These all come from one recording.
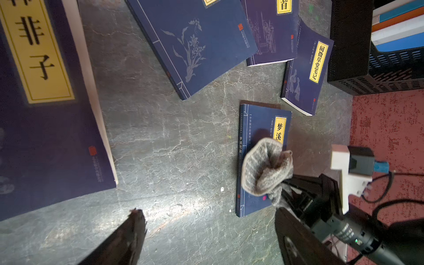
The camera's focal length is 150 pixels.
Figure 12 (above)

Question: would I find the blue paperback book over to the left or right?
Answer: Right

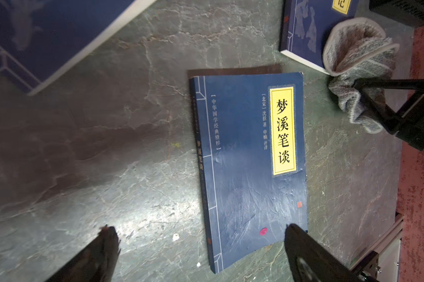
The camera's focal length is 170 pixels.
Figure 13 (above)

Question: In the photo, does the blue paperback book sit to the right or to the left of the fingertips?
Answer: Left

